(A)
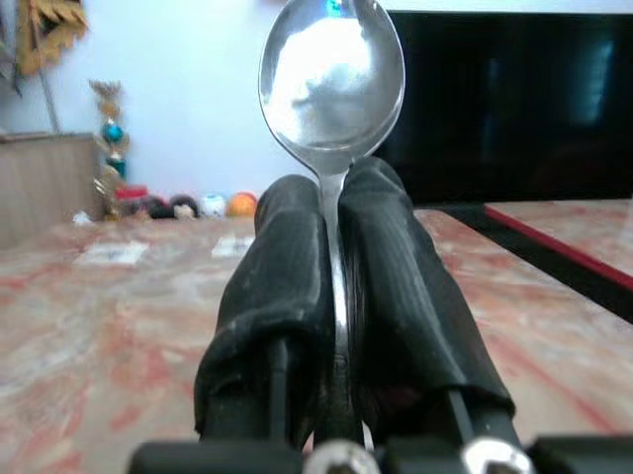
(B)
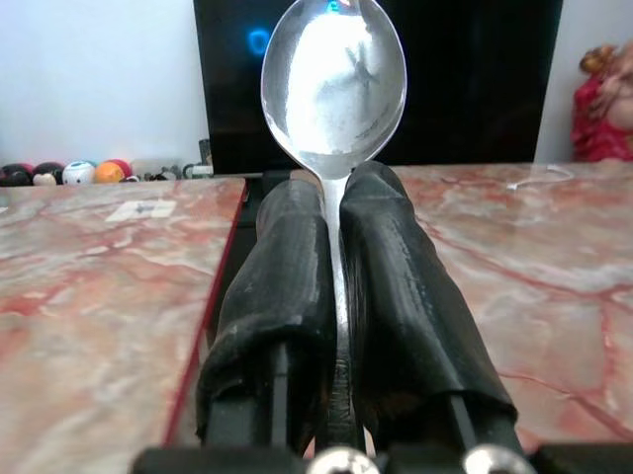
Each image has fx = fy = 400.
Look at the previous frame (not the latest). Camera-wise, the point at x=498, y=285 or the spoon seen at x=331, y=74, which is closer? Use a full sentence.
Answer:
Between the point at x=498, y=285 and the spoon seen at x=331, y=74, the one that comes first in depth is the spoon seen at x=331, y=74.
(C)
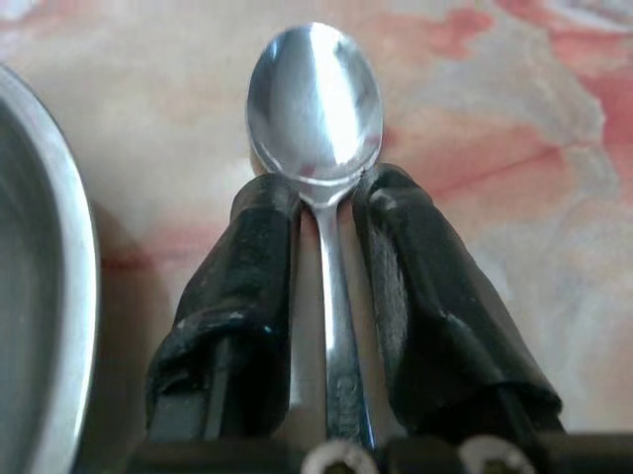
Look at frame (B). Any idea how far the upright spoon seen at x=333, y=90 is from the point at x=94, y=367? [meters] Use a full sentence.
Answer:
A string stretched from the upright spoon seen at x=333, y=90 to the point at x=94, y=367 would measure 0.300 m.
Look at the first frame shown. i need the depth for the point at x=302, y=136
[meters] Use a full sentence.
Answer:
From where the picture was taken, the point at x=302, y=136 is about 0.107 m away.
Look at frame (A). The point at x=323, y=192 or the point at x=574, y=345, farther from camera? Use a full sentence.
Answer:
Between the point at x=323, y=192 and the point at x=574, y=345, the more distant from the lens is the point at x=574, y=345.
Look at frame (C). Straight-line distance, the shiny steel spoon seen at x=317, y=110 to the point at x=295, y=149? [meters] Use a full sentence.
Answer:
distance from the shiny steel spoon seen at x=317, y=110 to the point at x=295, y=149 is roughly 0.015 m
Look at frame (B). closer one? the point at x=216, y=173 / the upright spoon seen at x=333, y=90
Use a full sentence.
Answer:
Of the two, the point at x=216, y=173 and the upright spoon seen at x=333, y=90, the one nearest the camera is the upright spoon seen at x=333, y=90.
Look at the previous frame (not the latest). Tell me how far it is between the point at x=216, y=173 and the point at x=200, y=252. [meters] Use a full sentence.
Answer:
The point at x=216, y=173 and the point at x=200, y=252 sit about 0.628 m from each other.
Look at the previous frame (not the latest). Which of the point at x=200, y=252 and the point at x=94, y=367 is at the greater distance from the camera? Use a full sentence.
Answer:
Out of the point at x=200, y=252 and the point at x=94, y=367, the one further from the camera is the point at x=200, y=252.
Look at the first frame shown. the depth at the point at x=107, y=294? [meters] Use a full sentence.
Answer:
From where the picture was taken, the point at x=107, y=294 is about 0.504 m away.
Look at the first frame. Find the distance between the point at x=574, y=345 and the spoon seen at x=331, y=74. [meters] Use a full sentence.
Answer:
A straight line from the point at x=574, y=345 to the spoon seen at x=331, y=74 would be 0.419 m long.
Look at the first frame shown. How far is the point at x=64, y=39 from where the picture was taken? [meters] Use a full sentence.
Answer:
The point at x=64, y=39 has a depth from the camera of 1.067 m.
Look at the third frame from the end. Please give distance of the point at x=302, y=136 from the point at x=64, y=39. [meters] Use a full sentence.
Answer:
Between the point at x=302, y=136 and the point at x=64, y=39, the distance is 1.269 m.
